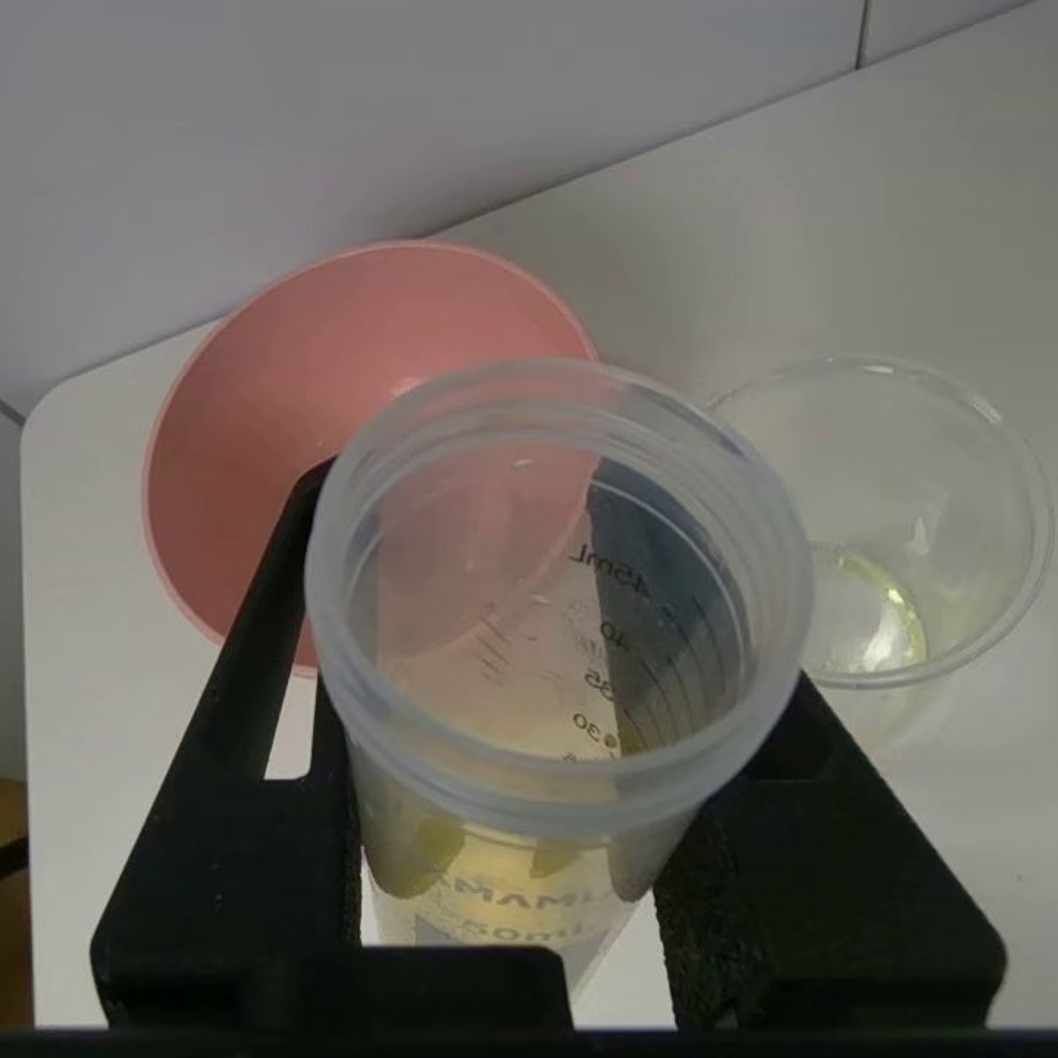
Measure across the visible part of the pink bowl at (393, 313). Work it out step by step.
Actual span ≈ 14.4 cm
Edges: (148, 535), (510, 263)
Apparent span = √((510 − 148)² + (535 − 263)²) = 453 px
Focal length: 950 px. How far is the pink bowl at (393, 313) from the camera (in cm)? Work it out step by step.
Depth = focal length × actual span / apparent span = 950 × 14.4 / 453 = 30.2 cm
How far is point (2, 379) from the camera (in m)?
0.428
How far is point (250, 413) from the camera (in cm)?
34.3
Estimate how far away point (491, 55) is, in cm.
33.9
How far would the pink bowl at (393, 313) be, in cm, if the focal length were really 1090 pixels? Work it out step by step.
Depth = focal length × actual span / apparent span = 1090 × 14.4 / 453 = 34.6 cm
